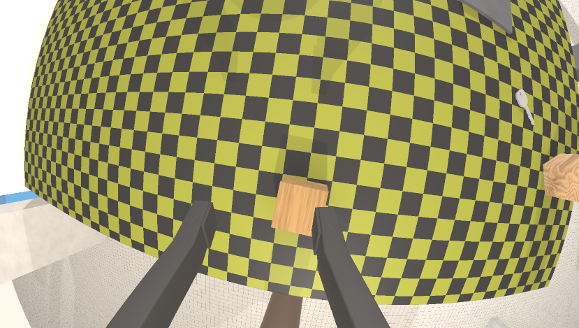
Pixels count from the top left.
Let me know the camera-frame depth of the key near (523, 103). 17.3cm.
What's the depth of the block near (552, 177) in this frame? 15.8cm.
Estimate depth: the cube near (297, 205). 17.6cm.
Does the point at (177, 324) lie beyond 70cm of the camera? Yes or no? Yes.
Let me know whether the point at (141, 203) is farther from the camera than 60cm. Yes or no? No.
